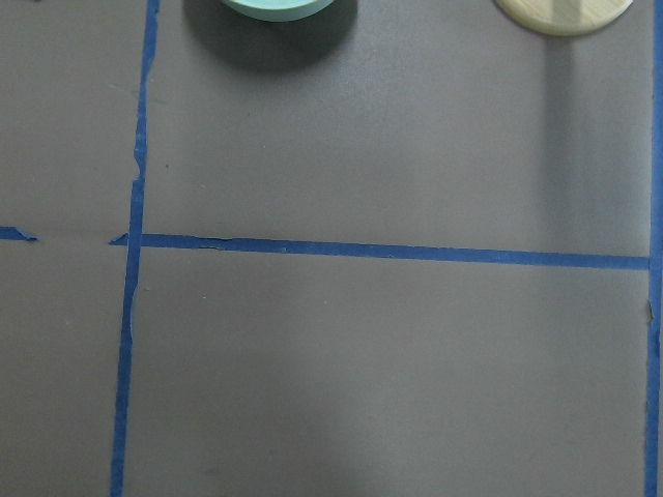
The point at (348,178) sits 369 millimetres from the camera.
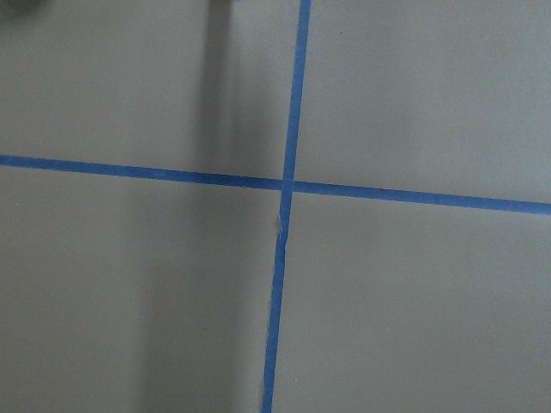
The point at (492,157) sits 366 millimetres from the camera.
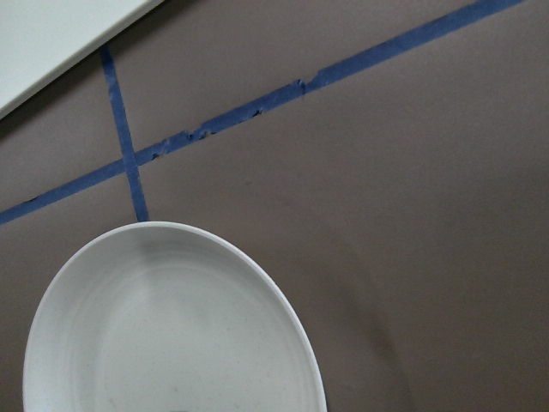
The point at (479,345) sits 191 millimetres from the camera.
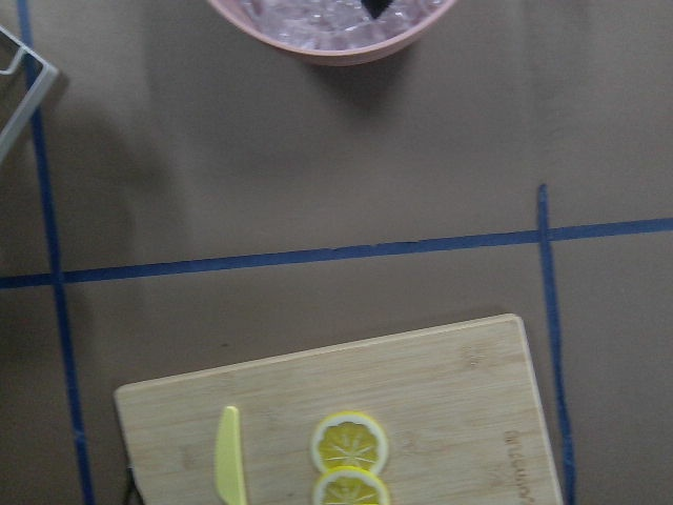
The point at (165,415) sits 395 millimetres from the camera.
